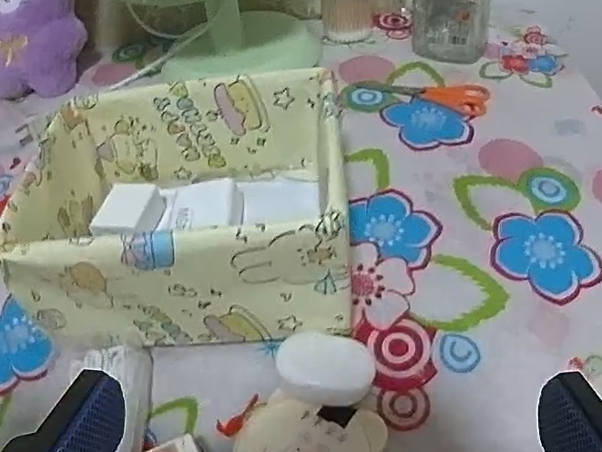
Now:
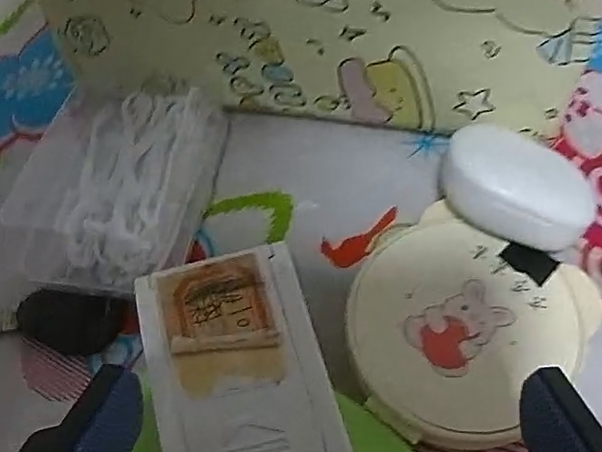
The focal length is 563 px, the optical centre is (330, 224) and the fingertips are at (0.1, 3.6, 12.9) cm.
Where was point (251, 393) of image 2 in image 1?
out of view
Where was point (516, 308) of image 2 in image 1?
[329, 444]
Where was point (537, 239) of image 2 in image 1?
[337, 401]
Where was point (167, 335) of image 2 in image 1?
out of view
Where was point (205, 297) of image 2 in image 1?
out of view
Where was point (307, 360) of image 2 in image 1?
out of view
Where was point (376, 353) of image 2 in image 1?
out of view
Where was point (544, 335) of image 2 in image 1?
out of view
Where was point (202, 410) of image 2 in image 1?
out of view
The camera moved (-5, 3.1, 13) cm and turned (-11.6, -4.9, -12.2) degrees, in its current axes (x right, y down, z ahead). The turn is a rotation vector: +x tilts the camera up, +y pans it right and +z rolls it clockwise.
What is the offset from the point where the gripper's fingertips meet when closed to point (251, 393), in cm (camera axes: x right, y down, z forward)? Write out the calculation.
Same point in image 1: out of view, so can't triangulate
Estimated depth: about 12.8 cm
Right of the camera: about -1.9 cm
Down from the camera: about 4.0 cm
From the fingertips = (right, down, depth) - fingertips = (-1.9, 4.0, 12.8) - (0.1, 3.6, 12.9) = (-2.0, 0.4, -0.1) cm
Would closing now pinch that exact spot? yes
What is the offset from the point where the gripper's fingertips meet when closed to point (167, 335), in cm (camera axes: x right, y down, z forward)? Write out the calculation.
Same point in image 1: out of view, so can't triangulate
Estimated depth: about 13.6 cm
Right of the camera: about -4.1 cm
Down from the camera: about 2.8 cm
From the fingertips = (right, down, depth) - fingertips = (-4.1, 2.8, 13.6) - (0.1, 3.6, 12.9) = (-4.2, -0.8, 0.7) cm
Would closing now pinch that exact spot? maybe
